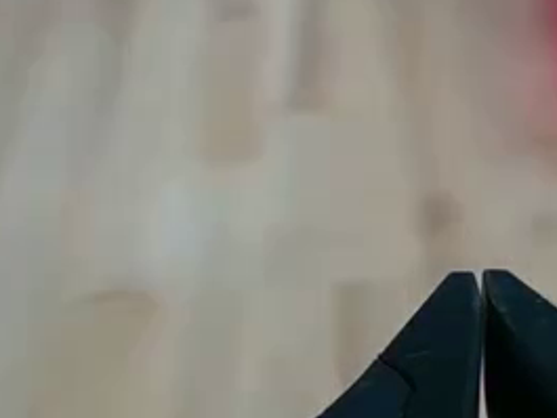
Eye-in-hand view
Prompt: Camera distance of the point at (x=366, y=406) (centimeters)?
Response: 6.5 cm

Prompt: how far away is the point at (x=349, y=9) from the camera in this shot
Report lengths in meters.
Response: 0.524 m

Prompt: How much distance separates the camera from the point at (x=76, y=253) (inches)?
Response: 14.6 in

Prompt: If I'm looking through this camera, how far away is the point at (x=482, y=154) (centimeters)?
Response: 43.0 cm

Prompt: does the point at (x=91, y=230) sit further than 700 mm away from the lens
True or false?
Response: false

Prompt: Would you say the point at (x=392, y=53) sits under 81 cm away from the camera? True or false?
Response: true

